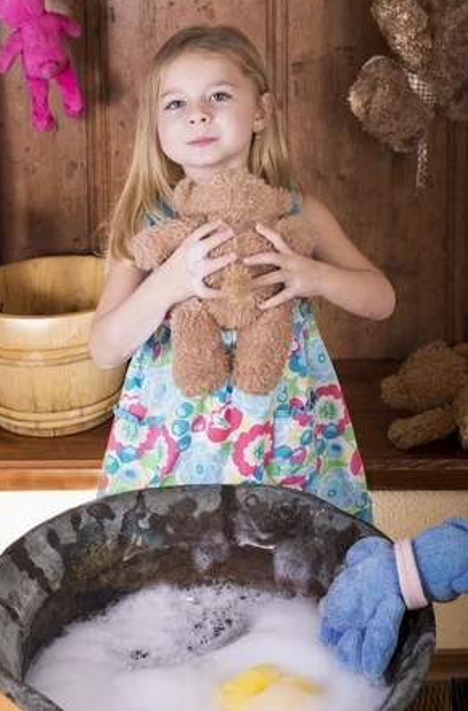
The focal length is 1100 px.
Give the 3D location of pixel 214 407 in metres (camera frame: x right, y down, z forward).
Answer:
(-0.02, 0.06, 1.26)

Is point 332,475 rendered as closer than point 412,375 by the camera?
Yes

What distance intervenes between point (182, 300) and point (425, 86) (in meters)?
0.72

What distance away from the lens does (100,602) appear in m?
0.92

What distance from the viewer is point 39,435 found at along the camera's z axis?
1668 millimetres

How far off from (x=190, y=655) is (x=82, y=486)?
2.43 feet

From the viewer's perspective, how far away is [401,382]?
1.75m

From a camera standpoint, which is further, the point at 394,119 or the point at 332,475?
the point at 394,119

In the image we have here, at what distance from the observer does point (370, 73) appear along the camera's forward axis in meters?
1.66

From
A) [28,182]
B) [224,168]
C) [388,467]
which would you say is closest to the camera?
[224,168]

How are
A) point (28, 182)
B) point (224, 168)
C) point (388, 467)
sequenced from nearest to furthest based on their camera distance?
point (224, 168) → point (388, 467) → point (28, 182)

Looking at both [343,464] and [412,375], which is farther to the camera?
[412,375]

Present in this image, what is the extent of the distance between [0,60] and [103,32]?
20 cm

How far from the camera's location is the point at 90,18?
176 centimetres

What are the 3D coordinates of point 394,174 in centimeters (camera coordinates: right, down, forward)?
(27, -30, 183)

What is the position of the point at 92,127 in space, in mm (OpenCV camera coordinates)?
(-235, -378, 1814)

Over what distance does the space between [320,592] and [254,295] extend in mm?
339

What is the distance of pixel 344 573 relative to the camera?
2.72ft

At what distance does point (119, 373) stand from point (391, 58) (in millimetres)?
650

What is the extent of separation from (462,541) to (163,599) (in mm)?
275

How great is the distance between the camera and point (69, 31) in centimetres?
166

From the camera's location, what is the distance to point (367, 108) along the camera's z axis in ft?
5.49

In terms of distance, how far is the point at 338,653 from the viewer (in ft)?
2.80
